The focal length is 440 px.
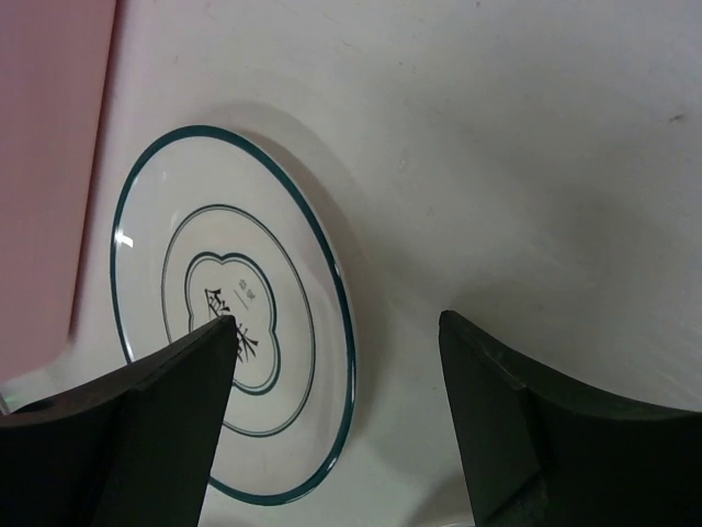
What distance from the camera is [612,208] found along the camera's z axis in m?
0.113

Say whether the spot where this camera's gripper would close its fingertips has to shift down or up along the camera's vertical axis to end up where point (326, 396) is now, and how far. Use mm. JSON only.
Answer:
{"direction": "down", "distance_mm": 36}

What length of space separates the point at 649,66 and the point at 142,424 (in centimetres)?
13.9

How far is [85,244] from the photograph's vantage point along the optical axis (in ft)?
1.000

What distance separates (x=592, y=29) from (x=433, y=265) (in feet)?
0.259

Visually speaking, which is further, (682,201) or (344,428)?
(344,428)

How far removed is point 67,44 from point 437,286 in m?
0.224

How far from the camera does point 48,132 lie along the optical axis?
0.237 metres

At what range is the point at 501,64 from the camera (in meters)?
0.124

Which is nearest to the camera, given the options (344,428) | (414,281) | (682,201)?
(682,201)

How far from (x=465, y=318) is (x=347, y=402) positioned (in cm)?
6.2

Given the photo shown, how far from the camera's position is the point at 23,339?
303mm

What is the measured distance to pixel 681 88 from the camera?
0.102 meters

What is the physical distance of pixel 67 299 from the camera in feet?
1.029

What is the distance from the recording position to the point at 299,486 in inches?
7.73

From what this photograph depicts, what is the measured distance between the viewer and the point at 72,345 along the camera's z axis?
13.75 inches

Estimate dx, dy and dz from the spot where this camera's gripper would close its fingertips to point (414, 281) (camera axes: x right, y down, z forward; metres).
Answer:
(0.027, -0.014, 0.005)

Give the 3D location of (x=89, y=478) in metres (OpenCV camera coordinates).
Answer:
(-0.041, 0.033, 0.066)

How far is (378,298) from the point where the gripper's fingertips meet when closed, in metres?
0.022

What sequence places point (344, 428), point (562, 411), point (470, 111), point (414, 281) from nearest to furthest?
point (562, 411) < point (470, 111) < point (414, 281) < point (344, 428)

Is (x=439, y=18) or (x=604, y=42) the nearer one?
(x=604, y=42)

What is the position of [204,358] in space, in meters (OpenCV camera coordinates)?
(-0.040, 0.025, 0.116)

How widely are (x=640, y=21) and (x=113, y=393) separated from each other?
144 mm

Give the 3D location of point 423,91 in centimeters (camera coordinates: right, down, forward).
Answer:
(2.3, -5.6, 13.9)

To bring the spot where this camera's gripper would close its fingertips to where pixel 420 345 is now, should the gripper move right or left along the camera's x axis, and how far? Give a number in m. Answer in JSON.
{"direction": "right", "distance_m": 0.030}

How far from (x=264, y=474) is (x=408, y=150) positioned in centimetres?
17.3
